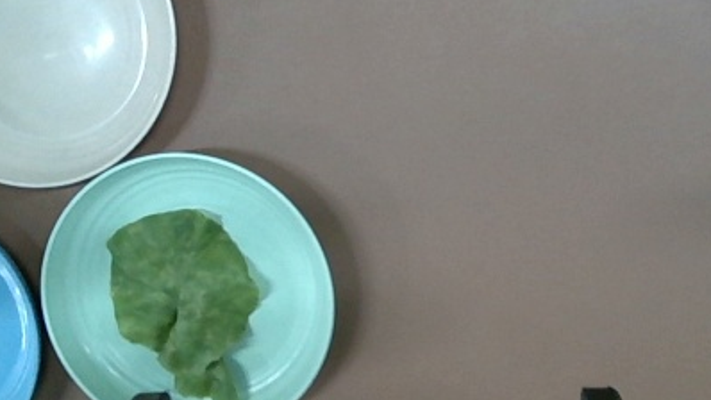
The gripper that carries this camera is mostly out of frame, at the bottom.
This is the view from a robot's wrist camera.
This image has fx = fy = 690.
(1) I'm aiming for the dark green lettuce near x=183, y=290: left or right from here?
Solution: left
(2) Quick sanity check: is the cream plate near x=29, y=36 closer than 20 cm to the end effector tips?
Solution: no
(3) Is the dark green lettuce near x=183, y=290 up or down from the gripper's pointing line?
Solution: down
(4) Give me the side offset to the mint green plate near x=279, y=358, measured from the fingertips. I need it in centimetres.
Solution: left: 8.4
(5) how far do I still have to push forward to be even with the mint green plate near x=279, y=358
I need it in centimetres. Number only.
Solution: 29.3
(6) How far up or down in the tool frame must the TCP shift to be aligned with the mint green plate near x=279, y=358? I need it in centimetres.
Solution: down: 11.9
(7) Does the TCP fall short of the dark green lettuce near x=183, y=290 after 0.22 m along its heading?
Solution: yes
